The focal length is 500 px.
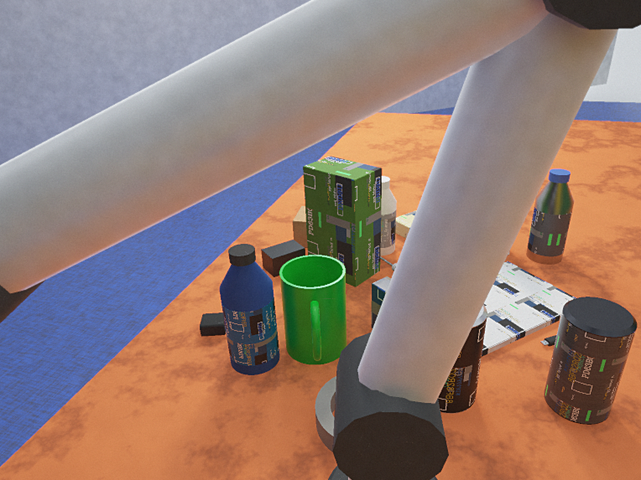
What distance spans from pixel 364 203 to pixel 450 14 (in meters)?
0.518

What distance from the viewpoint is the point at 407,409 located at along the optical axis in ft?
1.059

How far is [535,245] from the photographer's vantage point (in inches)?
32.03

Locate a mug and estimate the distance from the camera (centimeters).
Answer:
[314,306], 56.4 centimeters

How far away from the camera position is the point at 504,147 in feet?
0.824

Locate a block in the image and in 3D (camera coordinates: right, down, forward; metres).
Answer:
(280, 255), at (-0.064, 0.026, 0.804)

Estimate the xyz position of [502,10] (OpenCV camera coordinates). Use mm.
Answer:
(78, -99, 215)

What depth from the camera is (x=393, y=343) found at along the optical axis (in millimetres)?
321

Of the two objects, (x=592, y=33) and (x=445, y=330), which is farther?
(x=445, y=330)

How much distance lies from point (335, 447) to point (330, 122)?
22.3 centimetres

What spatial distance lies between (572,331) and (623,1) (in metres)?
0.358

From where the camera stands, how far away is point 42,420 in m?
1.364

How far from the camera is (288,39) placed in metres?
0.217

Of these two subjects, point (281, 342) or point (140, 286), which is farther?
point (140, 286)

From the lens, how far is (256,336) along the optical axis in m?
0.584

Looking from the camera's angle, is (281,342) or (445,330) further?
(281,342)

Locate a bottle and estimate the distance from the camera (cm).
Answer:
[550, 219], 78.1 cm

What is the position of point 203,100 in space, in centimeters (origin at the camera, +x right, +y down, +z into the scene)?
(-5.1, -6.1, 21.9)

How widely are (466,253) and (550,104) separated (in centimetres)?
8.8

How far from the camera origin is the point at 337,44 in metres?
0.213
